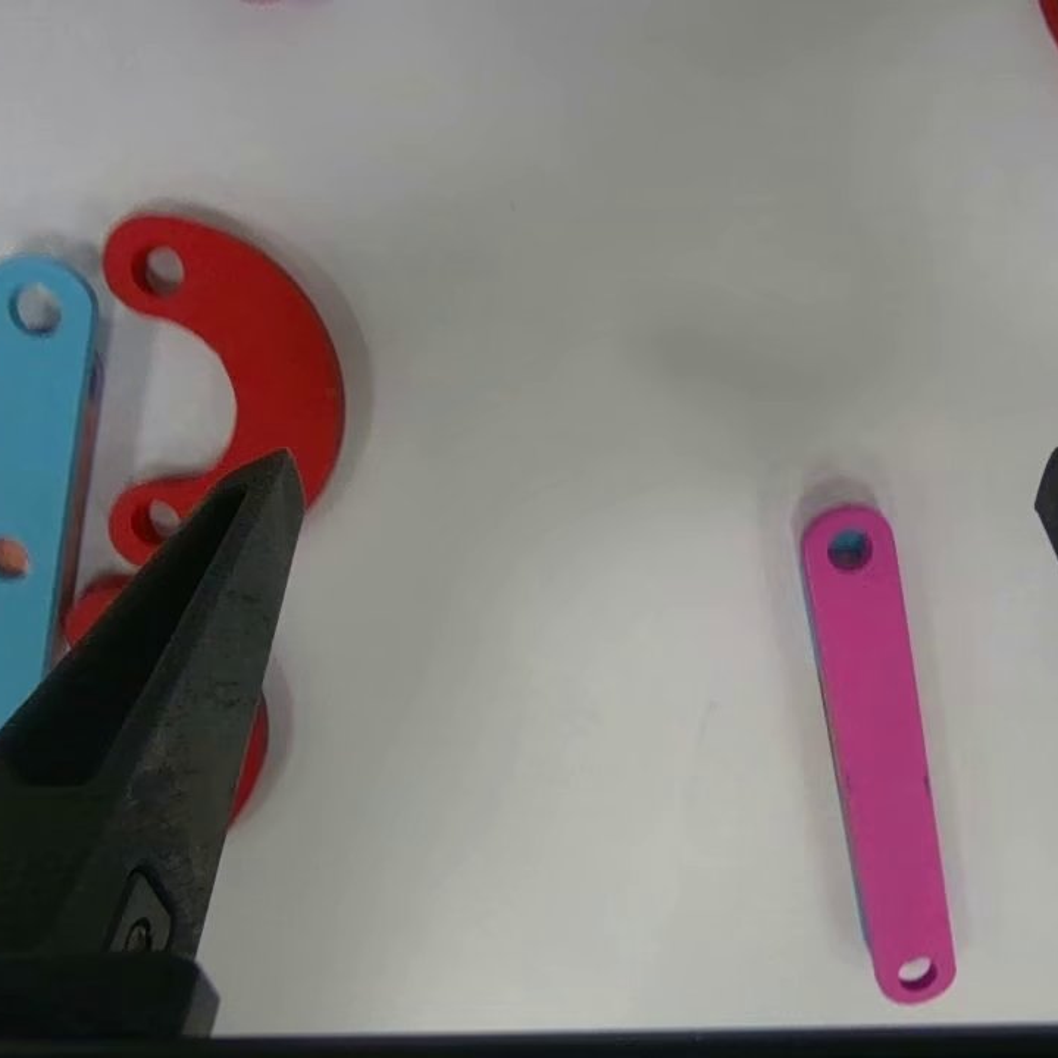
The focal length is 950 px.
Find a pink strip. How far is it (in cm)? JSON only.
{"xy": [847, 548], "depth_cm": 20.9}
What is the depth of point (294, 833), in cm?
22.3
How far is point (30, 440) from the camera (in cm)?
18.4
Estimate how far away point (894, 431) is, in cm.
20.7
